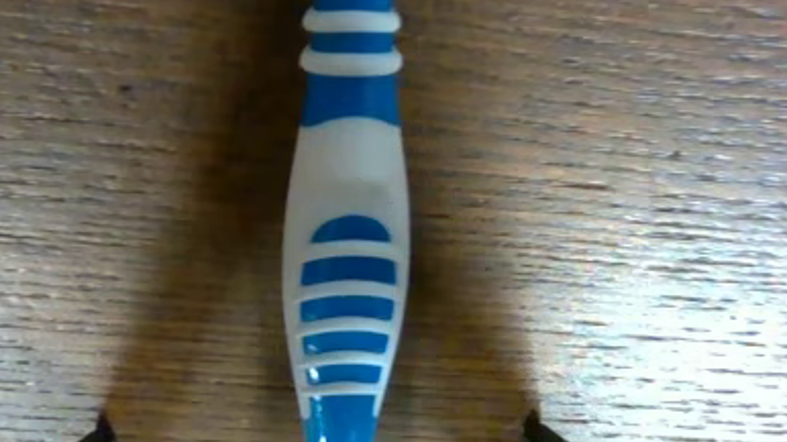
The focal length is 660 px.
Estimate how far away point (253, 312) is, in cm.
8.4
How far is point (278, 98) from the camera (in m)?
0.07
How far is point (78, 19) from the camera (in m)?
0.07
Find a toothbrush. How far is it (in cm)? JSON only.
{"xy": [347, 202], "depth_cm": 6.2}
